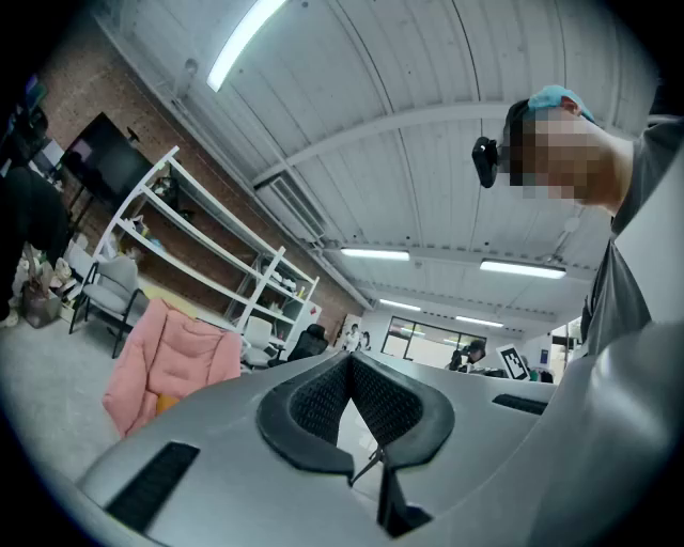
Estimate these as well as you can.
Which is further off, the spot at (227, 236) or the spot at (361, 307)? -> the spot at (361, 307)
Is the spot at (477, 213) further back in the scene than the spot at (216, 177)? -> no
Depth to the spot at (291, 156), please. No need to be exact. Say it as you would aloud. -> six feet
